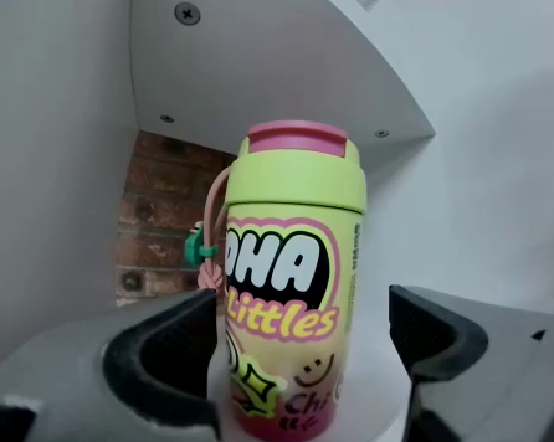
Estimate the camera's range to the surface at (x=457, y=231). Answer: around 12.8 cm
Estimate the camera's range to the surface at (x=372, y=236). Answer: around 20.2 cm
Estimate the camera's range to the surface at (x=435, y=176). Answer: around 14.1 cm
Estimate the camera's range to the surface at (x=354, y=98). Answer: around 12.1 cm
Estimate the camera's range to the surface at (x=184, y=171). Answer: around 31.2 cm
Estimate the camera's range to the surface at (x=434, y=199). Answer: around 14.3 cm
